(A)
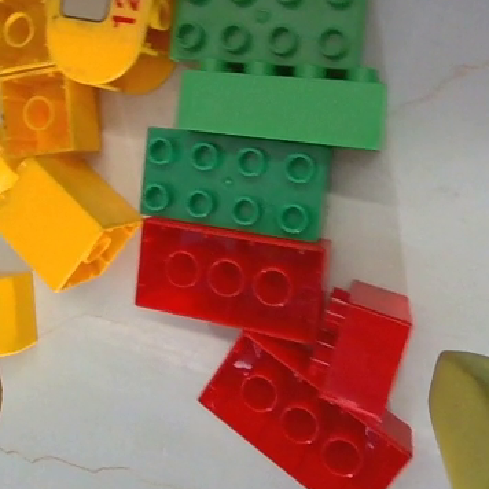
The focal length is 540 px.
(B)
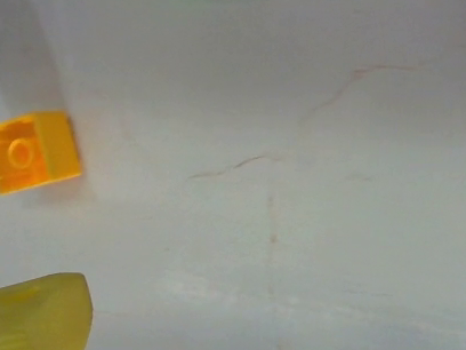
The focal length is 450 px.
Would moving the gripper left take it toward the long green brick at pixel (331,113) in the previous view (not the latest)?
Nope
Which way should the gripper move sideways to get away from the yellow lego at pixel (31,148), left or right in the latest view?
Right
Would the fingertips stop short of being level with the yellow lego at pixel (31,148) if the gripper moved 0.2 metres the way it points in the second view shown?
Nope
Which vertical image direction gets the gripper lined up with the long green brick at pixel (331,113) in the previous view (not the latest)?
Up
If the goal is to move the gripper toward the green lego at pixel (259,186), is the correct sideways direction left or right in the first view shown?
Right
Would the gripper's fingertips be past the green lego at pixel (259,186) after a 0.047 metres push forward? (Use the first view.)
Nope
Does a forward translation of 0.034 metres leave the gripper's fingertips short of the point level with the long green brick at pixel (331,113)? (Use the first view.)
Yep
